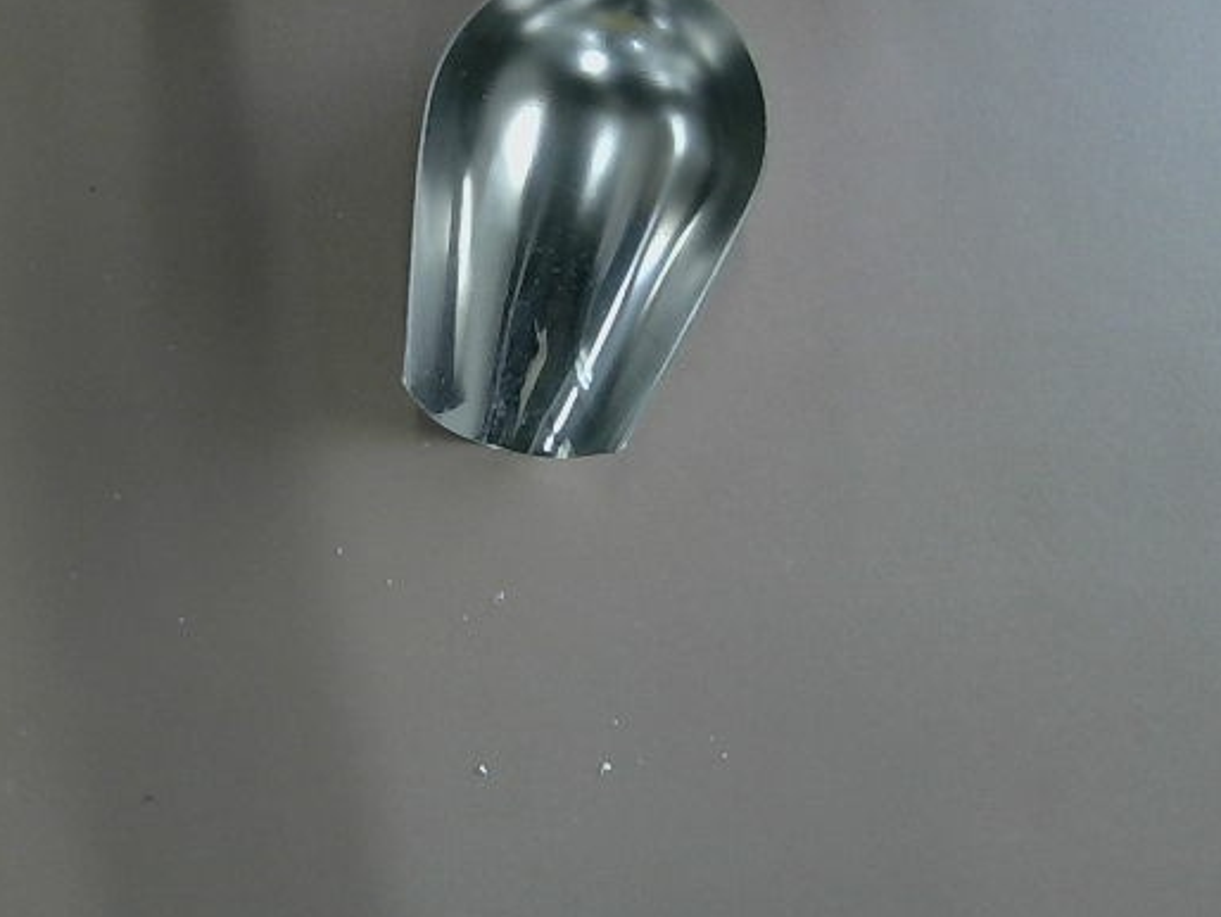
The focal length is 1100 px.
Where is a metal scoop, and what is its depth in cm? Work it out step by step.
Location: (595, 131)
Edges: (432, 95), (764, 134)
Size in pixels = sqrt((764 - 432)**2 + (134 - 95)**2) = 334 px
Physical size ~ 9.6 cm
Depth = focal length * physical size / size in pixels = 1100 * 9.6 / 334 = 31.6 cm
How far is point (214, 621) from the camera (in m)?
0.349
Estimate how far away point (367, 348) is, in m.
0.349
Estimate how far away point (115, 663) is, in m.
0.349
